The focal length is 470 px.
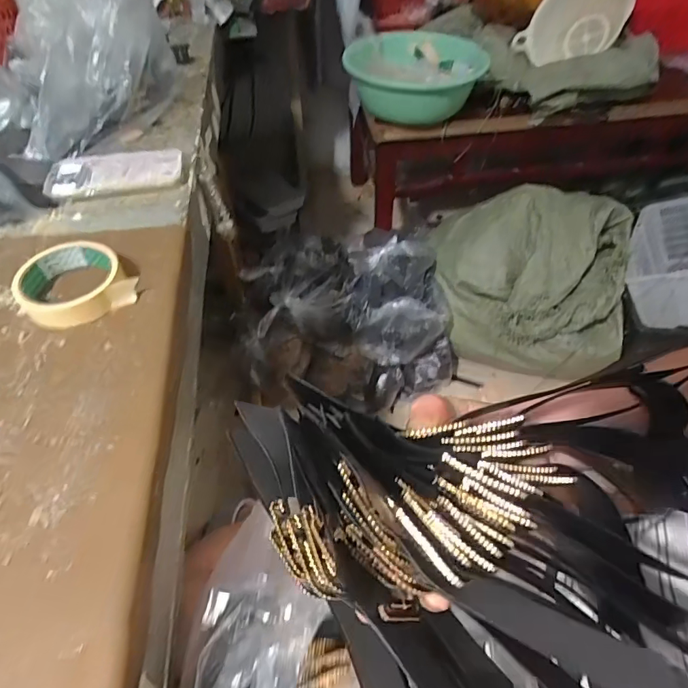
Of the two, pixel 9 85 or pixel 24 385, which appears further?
pixel 9 85

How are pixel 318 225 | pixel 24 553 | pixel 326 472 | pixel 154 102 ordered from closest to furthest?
pixel 326 472 → pixel 24 553 → pixel 154 102 → pixel 318 225

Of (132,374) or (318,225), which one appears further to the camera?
(318,225)

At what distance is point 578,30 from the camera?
117.3cm

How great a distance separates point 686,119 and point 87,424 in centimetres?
143.1

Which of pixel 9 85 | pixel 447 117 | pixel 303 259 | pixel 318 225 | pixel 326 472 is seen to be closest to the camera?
pixel 326 472

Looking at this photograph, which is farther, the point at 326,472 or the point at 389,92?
the point at 389,92

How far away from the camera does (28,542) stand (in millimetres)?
310

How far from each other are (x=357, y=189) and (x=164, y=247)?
1443 millimetres

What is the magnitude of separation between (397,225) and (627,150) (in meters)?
0.704

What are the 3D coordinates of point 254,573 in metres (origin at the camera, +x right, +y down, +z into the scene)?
(-0.065, 0.166, 0.339)

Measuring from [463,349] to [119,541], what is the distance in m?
1.024

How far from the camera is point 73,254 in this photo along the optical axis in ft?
1.526

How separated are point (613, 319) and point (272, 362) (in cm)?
81.0

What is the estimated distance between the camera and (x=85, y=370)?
397 millimetres

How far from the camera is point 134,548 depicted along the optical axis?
12.30 inches

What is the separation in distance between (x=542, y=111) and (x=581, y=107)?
0.097m

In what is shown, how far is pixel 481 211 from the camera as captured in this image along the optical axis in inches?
45.13

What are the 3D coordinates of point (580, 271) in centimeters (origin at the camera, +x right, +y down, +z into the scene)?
(55.1, -16.8, 109.4)

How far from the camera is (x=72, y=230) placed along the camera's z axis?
52.3cm

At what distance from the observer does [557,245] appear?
3.595 ft

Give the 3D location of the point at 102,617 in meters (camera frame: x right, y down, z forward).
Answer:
(-0.146, 0.166, 0.285)

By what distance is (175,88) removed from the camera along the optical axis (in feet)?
2.505
